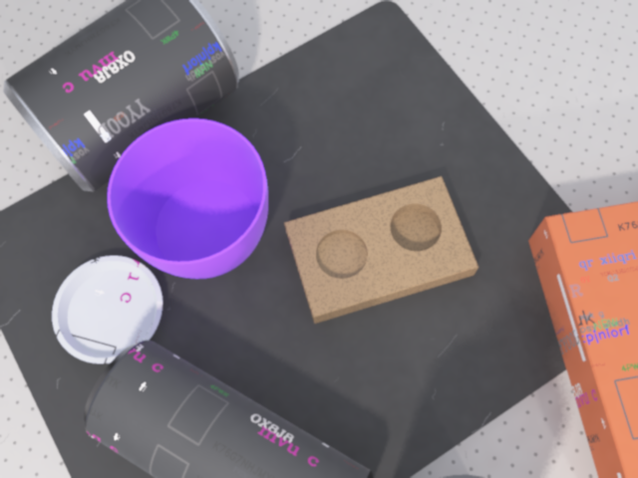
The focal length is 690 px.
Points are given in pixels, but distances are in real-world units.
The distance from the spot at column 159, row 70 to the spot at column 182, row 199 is 8cm.
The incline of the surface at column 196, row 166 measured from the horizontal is 72°.
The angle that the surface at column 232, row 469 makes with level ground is 9°.
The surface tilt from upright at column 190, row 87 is 21°.
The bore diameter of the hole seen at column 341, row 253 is 3cm.
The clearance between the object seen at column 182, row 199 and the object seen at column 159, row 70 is 1cm.
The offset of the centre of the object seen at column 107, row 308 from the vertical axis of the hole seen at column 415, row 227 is 17cm.
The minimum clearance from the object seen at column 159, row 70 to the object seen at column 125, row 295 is 4cm.
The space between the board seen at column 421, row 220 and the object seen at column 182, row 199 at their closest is 1cm.
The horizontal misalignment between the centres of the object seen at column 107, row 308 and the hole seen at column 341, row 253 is 13cm.
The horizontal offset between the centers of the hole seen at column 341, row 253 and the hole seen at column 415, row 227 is 4cm.
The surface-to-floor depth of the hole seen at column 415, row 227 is 1cm.
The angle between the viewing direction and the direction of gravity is 21°.
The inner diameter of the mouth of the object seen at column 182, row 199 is 8cm.
